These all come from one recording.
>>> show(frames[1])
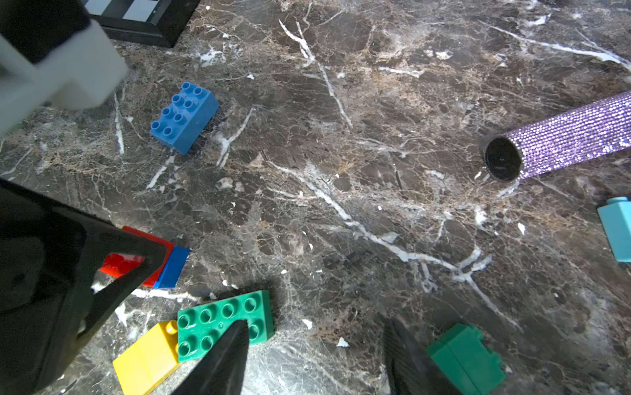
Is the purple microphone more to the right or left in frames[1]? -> right
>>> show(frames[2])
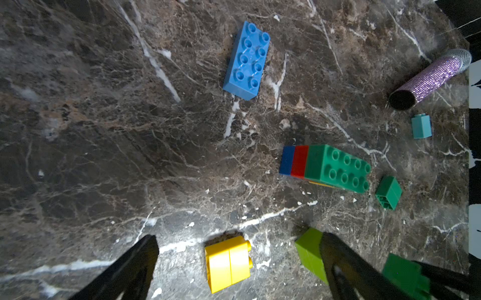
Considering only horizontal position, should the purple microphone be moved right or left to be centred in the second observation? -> left
